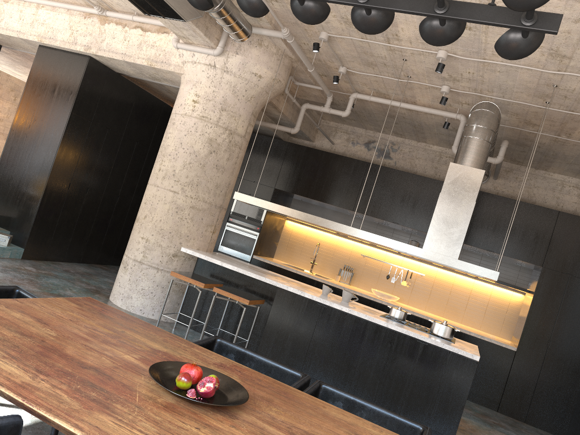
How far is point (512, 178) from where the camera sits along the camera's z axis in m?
8.47

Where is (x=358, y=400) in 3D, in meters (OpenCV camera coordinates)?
(0.39, 1.05, 2.88)

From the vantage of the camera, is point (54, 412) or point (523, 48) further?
point (523, 48)

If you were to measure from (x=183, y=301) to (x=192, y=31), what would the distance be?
10.2 feet

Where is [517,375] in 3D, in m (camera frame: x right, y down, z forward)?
(3.23, 2.24, 7.14)

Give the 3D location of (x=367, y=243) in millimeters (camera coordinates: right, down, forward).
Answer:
(1403, 468, 9115)

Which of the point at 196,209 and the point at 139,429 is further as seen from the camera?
the point at 196,209

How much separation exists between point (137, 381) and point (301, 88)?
623cm

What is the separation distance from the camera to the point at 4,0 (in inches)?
300

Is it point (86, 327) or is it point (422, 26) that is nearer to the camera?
point (422, 26)

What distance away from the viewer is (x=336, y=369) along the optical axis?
5.25 metres

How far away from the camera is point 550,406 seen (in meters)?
6.95

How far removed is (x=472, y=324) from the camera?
27.4ft

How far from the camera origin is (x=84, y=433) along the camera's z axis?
59.1 inches

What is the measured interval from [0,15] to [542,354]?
9395 mm

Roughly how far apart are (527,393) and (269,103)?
564cm

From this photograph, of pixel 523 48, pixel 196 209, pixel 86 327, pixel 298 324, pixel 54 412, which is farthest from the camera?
pixel 196 209

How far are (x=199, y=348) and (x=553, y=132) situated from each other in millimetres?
5662

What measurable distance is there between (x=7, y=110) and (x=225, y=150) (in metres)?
12.5

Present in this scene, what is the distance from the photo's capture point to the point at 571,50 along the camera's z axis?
14.4 feet

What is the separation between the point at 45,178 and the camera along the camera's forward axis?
7.06m

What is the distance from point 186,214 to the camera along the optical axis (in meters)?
6.16

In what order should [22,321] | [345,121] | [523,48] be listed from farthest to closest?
[345,121] > [22,321] > [523,48]
